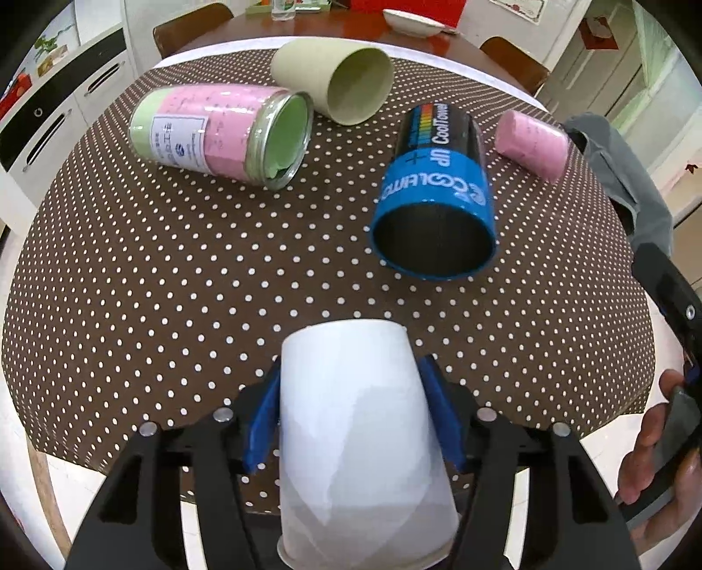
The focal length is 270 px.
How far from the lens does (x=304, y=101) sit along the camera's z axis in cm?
16.5

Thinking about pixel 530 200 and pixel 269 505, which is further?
pixel 530 200

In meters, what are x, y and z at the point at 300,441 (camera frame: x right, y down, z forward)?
(-0.018, 0.051, 0.082)

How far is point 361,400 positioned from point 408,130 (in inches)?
7.65

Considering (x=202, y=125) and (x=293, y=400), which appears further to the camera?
(x=202, y=125)

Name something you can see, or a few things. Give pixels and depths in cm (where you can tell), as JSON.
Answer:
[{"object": "brown polka-dot cloth", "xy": [220, 285], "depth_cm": 16.5}, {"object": "white paper cup", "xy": [356, 439], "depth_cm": 7.7}, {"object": "beige cup", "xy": [338, 79]}, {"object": "pink cup", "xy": [533, 145], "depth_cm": 21.5}]

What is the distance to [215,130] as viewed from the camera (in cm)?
14.5

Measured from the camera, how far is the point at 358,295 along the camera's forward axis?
6.97 inches

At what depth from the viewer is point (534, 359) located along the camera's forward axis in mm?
178

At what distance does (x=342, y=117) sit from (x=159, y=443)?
11.02 inches

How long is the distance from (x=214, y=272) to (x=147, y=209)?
10.4 centimetres

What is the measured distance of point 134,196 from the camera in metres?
0.179

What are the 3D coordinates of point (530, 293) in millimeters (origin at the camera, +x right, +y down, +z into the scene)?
(155, 0, 200)

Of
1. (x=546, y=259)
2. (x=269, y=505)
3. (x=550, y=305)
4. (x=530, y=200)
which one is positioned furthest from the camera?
(x=530, y=200)

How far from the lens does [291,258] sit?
0.588 ft

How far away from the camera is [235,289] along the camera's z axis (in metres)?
0.165

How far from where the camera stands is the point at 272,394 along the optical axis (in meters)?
0.095

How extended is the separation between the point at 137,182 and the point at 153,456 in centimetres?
25.8
